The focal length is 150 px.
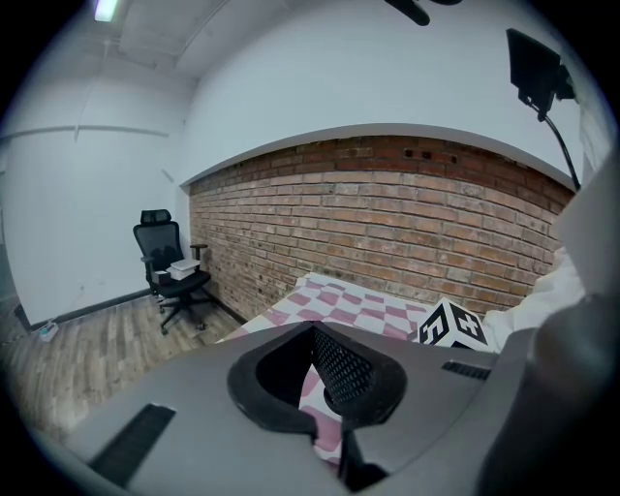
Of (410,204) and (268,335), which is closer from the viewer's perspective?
(268,335)

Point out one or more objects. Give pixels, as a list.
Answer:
- black office chair (159, 238)

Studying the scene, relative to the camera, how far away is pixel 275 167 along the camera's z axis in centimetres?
80.9

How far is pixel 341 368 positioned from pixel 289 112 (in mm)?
880

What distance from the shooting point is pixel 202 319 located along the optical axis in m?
1.26

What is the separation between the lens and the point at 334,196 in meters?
0.67

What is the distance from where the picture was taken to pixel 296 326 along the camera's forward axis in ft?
0.32

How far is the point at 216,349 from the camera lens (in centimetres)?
6.3

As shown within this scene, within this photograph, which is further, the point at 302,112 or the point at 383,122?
the point at 302,112

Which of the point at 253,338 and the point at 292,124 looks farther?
the point at 292,124

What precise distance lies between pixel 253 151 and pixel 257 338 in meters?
0.96

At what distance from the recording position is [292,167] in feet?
2.48

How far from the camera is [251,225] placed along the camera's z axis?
3.253 ft

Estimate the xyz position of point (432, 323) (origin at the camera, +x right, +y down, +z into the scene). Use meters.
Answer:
(0.152, 0.093, 0.140)

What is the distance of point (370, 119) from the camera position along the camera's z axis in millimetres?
409

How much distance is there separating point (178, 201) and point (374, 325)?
2.41 m

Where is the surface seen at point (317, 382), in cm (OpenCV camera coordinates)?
(1.4, 27.6, 24.1)

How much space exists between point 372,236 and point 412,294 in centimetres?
32.2
